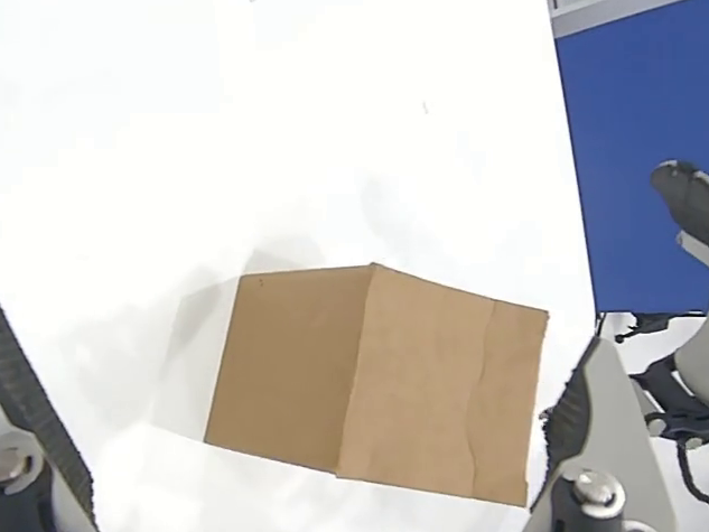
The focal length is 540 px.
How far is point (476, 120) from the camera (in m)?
0.430
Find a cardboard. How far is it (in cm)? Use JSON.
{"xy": [374, 373], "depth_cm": 20.1}
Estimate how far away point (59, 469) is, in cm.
8.3
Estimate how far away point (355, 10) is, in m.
0.317
